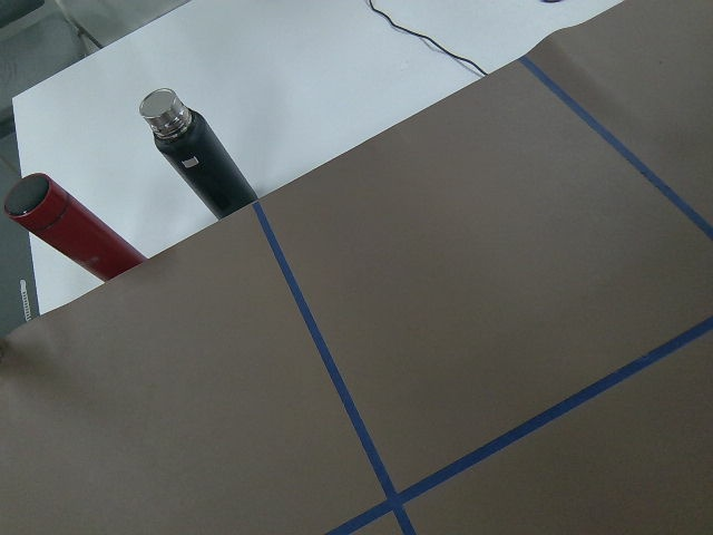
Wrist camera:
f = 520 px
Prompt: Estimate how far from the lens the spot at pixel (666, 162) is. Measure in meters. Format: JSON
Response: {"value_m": 0.566}

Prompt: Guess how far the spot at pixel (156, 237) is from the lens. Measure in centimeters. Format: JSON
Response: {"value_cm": 82.8}

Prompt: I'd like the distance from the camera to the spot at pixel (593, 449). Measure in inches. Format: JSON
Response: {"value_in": 17.9}

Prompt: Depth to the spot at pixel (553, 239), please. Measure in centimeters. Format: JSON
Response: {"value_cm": 55.4}

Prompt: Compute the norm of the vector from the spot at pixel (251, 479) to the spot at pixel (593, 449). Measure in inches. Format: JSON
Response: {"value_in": 12.6}

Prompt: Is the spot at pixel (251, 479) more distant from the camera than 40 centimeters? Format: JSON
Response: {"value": true}

